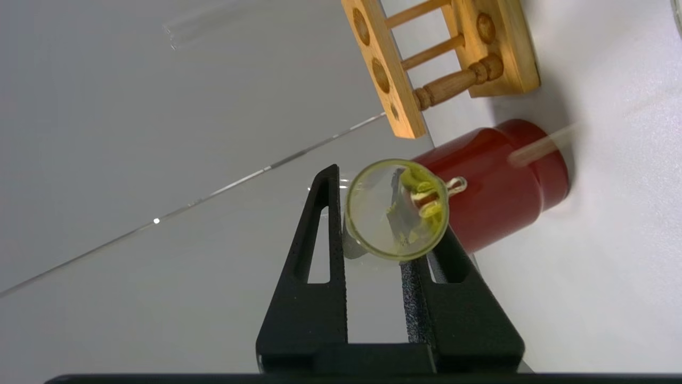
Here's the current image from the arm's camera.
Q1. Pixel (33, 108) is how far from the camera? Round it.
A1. 0.36m

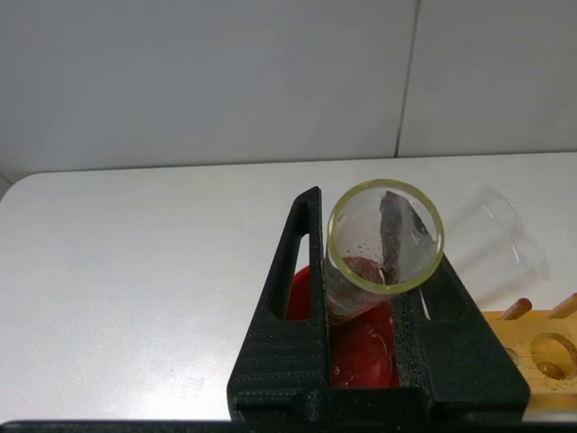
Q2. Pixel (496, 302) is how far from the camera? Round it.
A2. 0.29m

